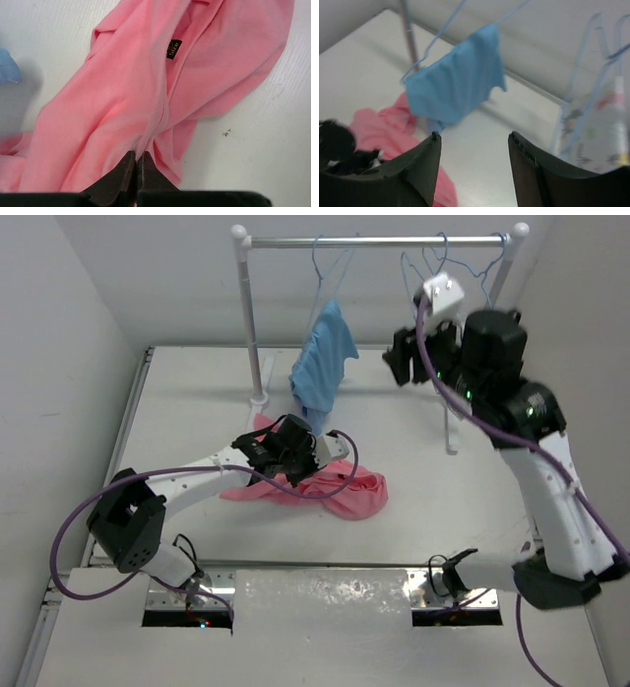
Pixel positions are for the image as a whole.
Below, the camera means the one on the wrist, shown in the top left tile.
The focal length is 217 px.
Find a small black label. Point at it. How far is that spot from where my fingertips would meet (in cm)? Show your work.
Where the fingertips would meet: at (137, 156), depth ~ 14.9 cm
Small black label: at (173, 49), depth ~ 19.1 cm
Forward = object depth - fingertip depth = 19.1 - 14.9 = 4.2 cm
Right of the fingertips ~ 3.0 cm
Down from the fingertips ~ -9.0 cm
Straight-line distance = sqrt(forward**2 + right**2 + down**2) = sqrt(4.2**2 + 3.0**2 + (-9.0)**2) = 10.4 cm
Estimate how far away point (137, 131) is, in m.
0.171
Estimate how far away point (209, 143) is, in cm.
22.9
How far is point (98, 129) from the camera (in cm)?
18.3
